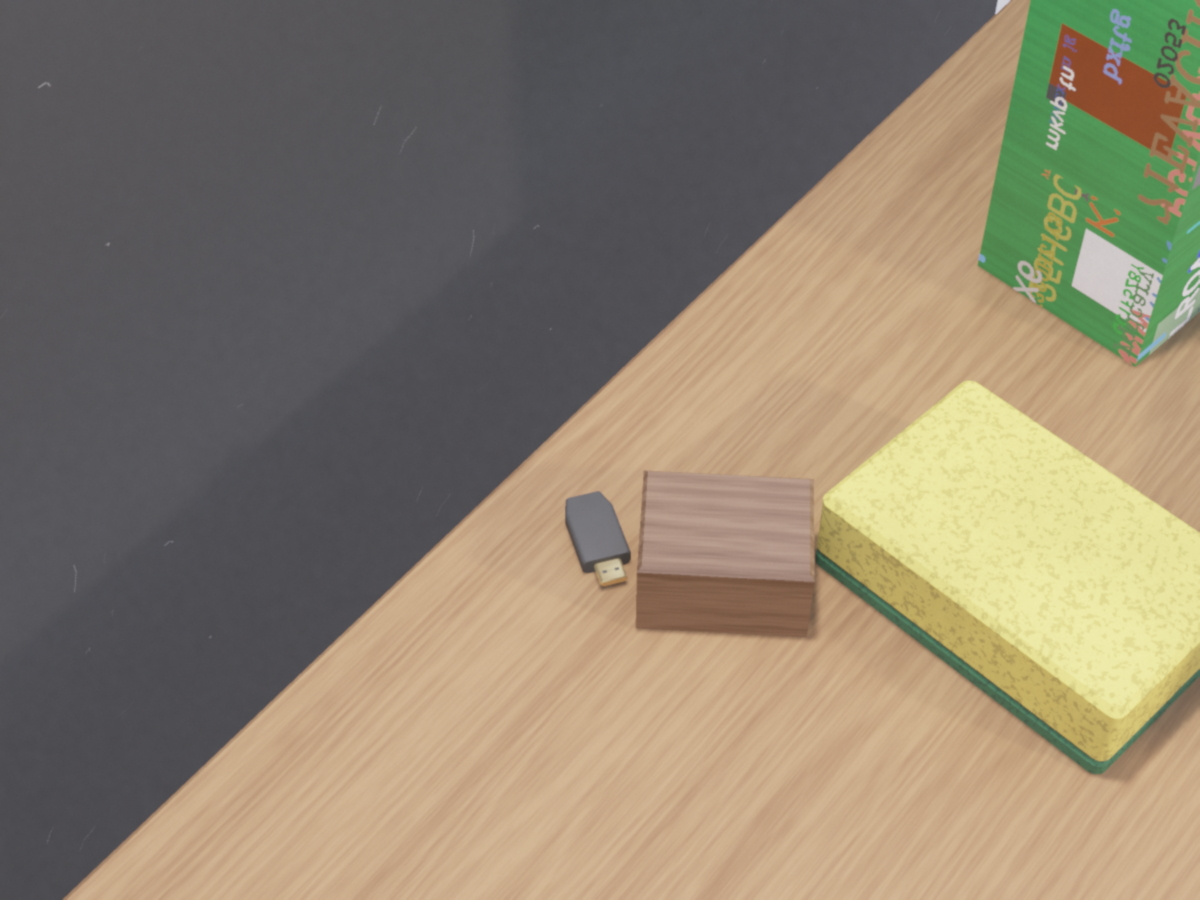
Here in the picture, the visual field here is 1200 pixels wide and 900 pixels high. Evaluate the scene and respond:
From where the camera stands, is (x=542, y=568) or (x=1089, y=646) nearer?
(x=1089, y=646)

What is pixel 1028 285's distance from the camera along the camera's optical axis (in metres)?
0.648

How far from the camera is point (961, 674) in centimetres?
55.6

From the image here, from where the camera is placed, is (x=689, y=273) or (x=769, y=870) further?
(x=689, y=273)

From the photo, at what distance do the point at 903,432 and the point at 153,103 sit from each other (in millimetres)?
233

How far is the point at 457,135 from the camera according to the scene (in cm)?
69.4

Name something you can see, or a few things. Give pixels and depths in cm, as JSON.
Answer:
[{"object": "plug", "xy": [597, 537], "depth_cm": 58.1}, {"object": "sponge", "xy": [1023, 571], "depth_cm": 54.2}]

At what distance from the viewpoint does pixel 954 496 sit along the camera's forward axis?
1.834 feet

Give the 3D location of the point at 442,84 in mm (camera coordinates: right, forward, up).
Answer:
(-53, 671, 123)

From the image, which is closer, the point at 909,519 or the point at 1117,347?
the point at 909,519

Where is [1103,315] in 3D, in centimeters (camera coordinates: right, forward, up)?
(16.0, 63.0, 4.3)

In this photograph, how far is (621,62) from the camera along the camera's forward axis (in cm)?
76.2

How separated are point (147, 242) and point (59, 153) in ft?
0.174

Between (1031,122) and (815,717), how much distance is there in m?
0.197

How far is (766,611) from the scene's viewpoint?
1.823ft

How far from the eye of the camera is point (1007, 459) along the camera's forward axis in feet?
1.863

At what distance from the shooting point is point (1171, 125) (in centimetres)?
56.6

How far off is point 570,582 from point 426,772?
0.244ft
